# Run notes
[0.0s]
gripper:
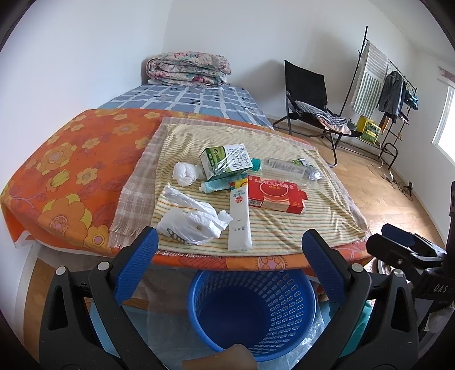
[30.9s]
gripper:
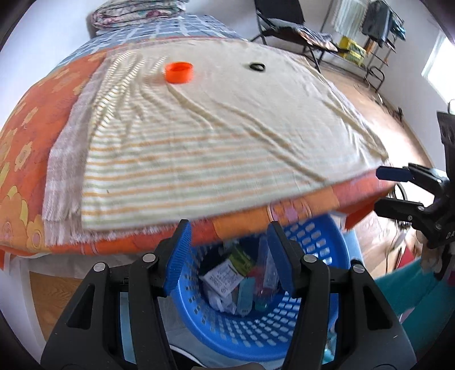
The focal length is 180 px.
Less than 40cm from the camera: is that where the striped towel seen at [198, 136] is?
Yes.
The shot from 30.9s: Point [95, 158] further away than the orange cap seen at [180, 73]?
No.
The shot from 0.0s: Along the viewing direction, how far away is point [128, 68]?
Around 94.1cm.
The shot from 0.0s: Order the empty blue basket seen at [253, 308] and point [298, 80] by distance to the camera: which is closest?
The empty blue basket seen at [253, 308].
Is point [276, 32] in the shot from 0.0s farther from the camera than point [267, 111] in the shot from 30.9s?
Yes.
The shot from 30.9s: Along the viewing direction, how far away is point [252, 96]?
Around 25.6cm.
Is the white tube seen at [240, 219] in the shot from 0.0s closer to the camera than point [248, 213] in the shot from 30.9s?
No.
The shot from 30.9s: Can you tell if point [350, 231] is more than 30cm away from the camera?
Yes.
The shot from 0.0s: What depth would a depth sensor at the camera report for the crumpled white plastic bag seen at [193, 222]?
Around 24.4cm.
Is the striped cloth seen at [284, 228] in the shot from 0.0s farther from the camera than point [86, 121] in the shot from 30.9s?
Yes.
